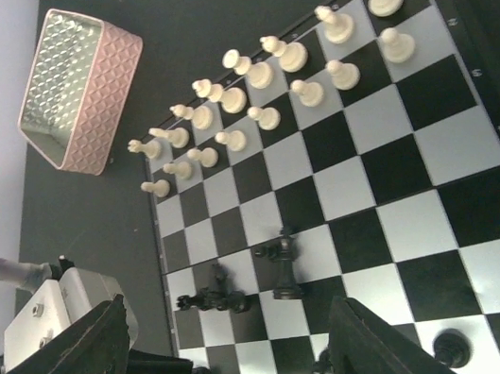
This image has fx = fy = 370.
What horizontal-and-vertical displacement aligns the gripper with the small black pawn at column 451, row 346? Answer in a sentence.
You'd go 0.11 metres to the right and 0.07 metres down.
Along the approach direction, how far must the gripper still advance to reach the board at column 392, row 180? Tell me briefly.
The board at column 392, row 180: 0.12 metres.
Right or left: which way to slide the gripper toward the board at column 392, row 180? Tell me briefly.
The board at column 392, row 180? right.
what is distance of the small black pawn at column 451, row 346 to the camera
Tell me briefly.
Somewhere near 0.18 metres.
